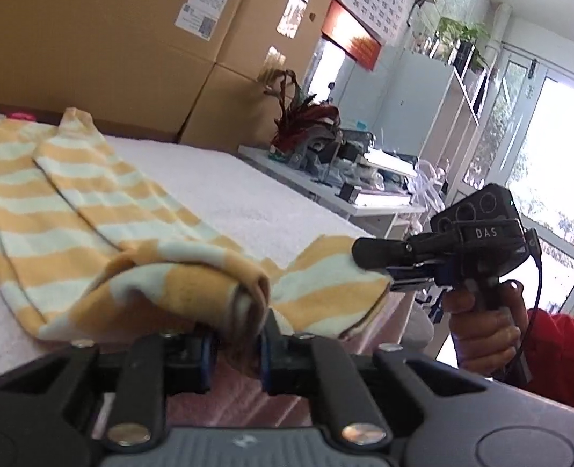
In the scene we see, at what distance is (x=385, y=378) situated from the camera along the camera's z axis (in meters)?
0.089

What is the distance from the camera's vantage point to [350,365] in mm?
90

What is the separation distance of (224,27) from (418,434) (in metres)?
0.677

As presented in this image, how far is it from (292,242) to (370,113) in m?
1.008

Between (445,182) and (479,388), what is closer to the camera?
(479,388)

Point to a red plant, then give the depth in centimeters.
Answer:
[305, 120], 79.9 centimeters

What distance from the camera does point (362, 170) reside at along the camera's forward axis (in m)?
0.861

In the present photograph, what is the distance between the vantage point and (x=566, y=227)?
6.706 ft

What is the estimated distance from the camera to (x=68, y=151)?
32.6cm

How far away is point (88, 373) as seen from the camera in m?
0.080

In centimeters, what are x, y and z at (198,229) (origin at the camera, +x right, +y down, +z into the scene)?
(-7.3, -0.3, 32.8)

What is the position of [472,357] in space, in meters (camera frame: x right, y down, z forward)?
(0.153, 0.100, 0.291)

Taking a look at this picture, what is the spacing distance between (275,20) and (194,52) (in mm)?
216

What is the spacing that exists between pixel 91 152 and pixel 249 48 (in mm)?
448

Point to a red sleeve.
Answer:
[568, 346]

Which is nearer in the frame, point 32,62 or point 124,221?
point 124,221

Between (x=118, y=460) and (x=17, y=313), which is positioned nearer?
(x=118, y=460)

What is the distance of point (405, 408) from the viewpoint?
78mm

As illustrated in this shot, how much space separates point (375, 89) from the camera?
4.129 ft
